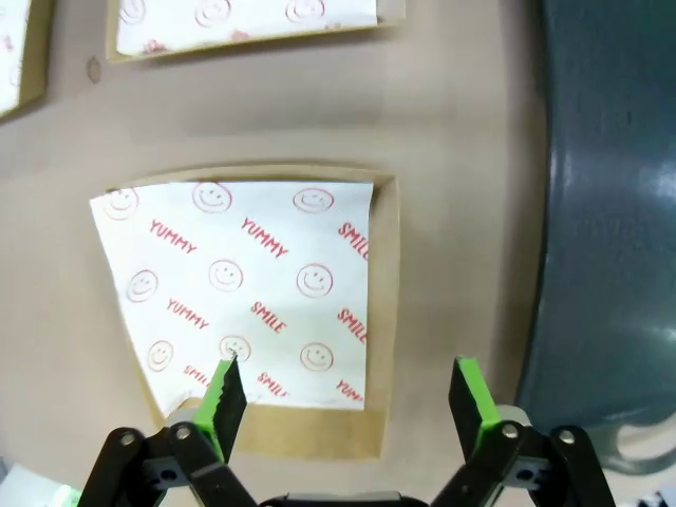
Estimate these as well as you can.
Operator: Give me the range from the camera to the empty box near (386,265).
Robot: Roughly 185 millimeters
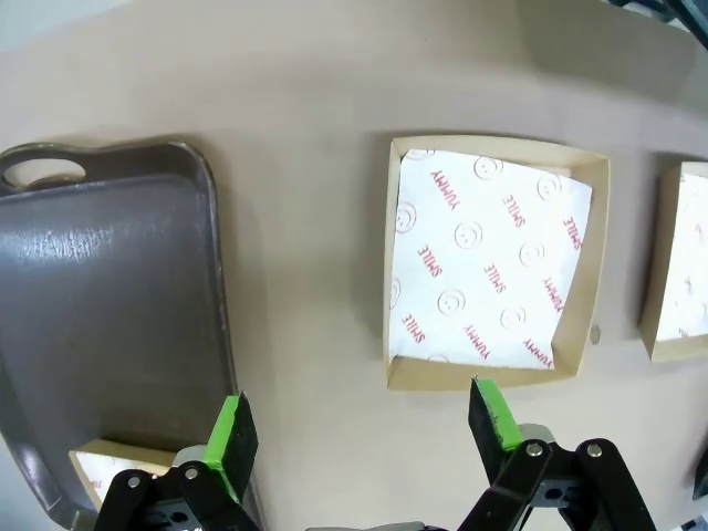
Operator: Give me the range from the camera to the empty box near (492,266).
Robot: Roughly 240 millimeters
